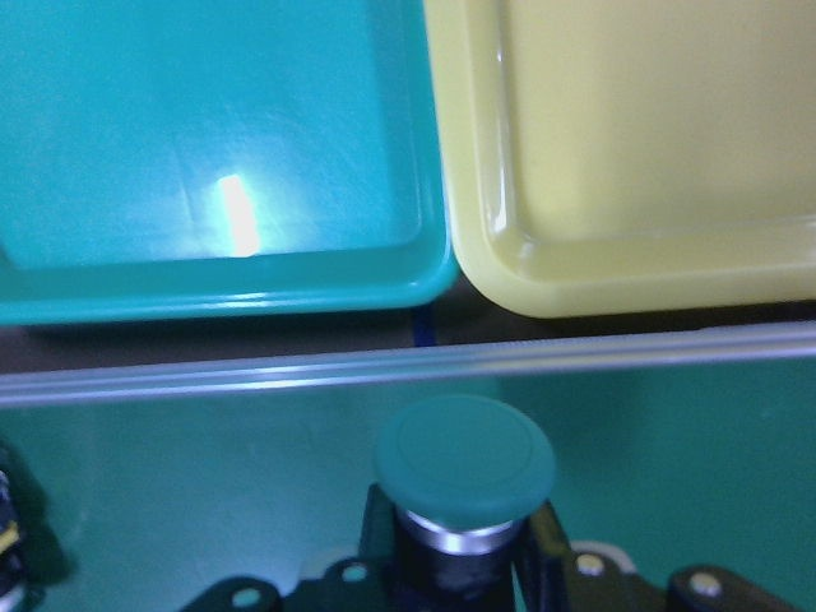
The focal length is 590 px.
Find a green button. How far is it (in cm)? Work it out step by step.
Pixel: (463, 462)
Opposite edges: (375, 462), (553, 462)
Span in pixels = 553 - 375 = 178 px
Physical span: about 3.7 cm
Depth = focal length * physical span / span in pixels = 590 * 3.7 / 178 = 12.3 cm
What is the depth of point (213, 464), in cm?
22.3
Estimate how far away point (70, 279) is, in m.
0.277
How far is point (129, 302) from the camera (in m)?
0.260
